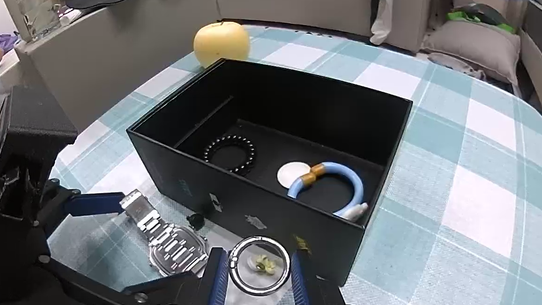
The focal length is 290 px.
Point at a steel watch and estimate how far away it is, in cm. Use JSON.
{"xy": [171, 244], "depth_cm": 19.2}
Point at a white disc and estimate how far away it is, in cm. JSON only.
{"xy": [294, 174], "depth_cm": 23.6}
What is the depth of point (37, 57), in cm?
29.0
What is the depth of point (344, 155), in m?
0.247
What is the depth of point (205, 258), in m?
0.187
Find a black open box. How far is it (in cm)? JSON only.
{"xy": [345, 227], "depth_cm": 12.5}
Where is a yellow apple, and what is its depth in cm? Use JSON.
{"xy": [222, 42], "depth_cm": 32.6}
